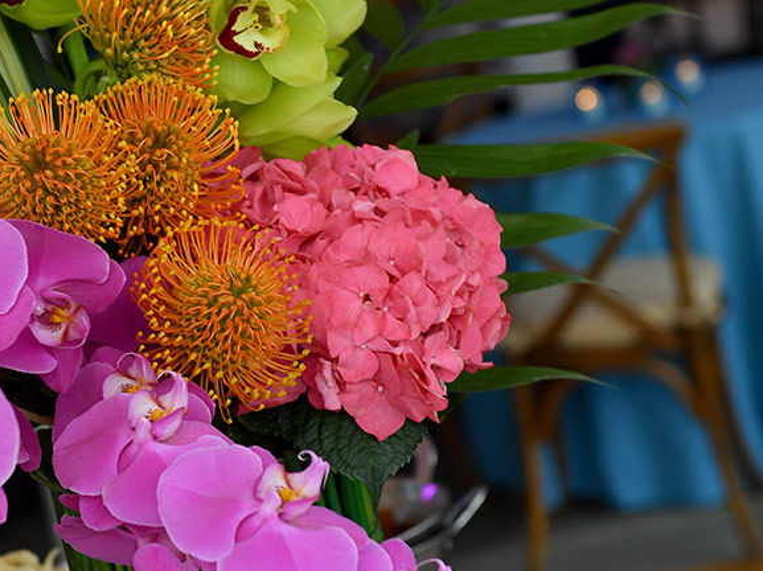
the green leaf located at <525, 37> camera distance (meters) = 1.71
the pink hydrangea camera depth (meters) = 1.33
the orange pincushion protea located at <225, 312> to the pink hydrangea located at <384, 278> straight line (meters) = 0.09
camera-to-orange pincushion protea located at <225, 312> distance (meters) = 1.30
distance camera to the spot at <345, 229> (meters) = 1.36
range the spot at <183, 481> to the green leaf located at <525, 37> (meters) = 0.58
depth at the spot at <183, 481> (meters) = 1.24
